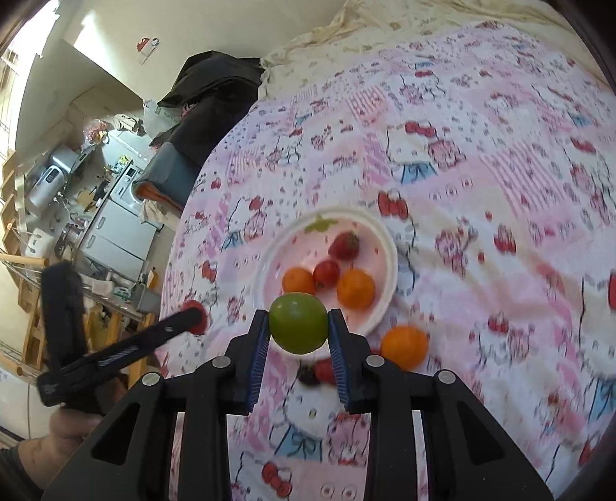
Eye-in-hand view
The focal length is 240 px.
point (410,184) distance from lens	274 mm.
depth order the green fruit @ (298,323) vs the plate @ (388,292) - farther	The plate.
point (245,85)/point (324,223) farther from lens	Point (245,85).
